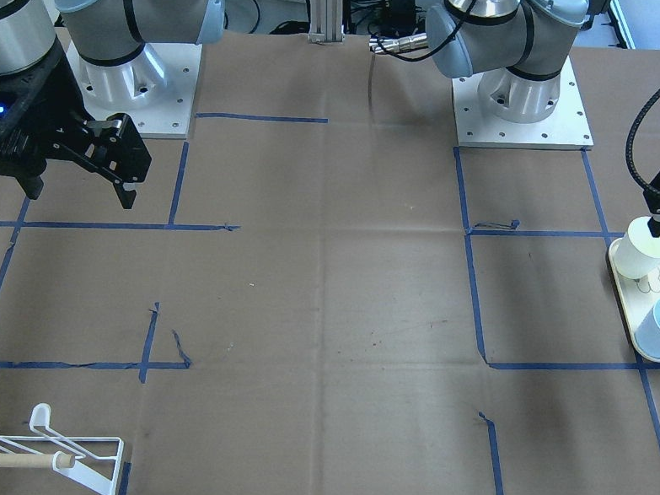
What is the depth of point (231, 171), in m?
1.027
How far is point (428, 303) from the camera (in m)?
0.912
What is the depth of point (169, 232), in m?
0.952
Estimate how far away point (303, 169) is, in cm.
103.4
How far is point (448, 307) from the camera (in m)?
0.911
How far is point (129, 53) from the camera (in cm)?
99.5
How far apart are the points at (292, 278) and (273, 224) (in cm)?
10.8
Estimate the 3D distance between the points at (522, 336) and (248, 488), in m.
0.454
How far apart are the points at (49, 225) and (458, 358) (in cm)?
68.4
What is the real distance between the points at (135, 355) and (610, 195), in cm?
82.9
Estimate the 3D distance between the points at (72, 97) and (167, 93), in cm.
66.8
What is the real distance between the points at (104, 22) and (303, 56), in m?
0.379
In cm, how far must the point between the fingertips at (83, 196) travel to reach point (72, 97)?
13.6
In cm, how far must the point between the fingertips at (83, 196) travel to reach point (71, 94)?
13.9
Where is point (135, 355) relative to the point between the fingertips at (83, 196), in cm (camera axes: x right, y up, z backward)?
-5.6, -19.2, -27.1
